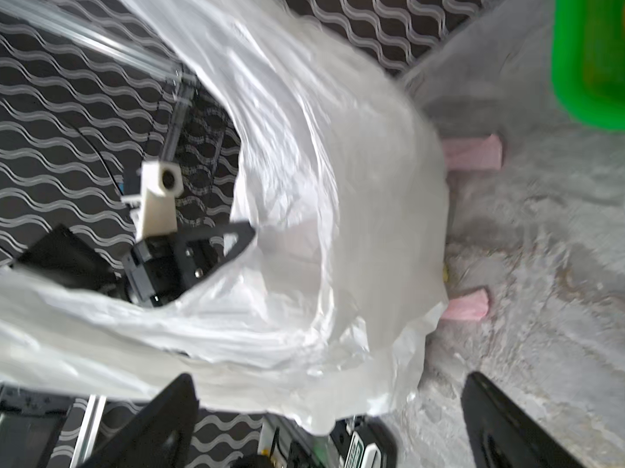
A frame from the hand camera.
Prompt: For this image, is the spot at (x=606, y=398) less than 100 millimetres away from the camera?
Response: No

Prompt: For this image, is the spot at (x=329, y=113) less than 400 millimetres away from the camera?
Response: Yes

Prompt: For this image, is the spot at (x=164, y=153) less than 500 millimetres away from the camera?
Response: No

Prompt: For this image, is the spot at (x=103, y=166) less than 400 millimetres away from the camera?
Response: No

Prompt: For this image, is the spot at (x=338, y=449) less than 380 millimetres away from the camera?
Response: No

